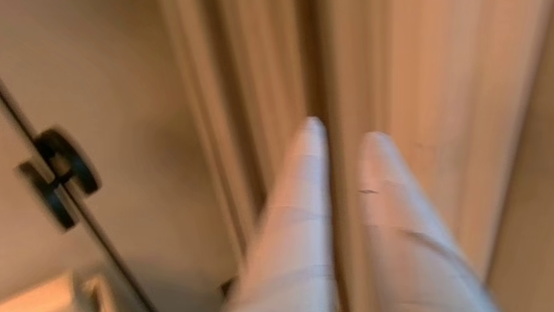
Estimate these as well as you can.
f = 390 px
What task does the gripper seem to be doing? It seems to be reaching toward the folds of a curtain, perhaps to grasp or move it.
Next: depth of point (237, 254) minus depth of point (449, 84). It's 78.1 cm deeper.
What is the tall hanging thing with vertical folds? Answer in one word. Curtain
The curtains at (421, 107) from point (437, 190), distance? About 11.3 cm.
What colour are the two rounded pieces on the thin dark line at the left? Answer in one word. Black
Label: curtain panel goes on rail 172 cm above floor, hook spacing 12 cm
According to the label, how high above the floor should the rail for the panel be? 172 cm above the floor
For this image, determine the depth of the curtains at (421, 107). That's 43.9 cm.
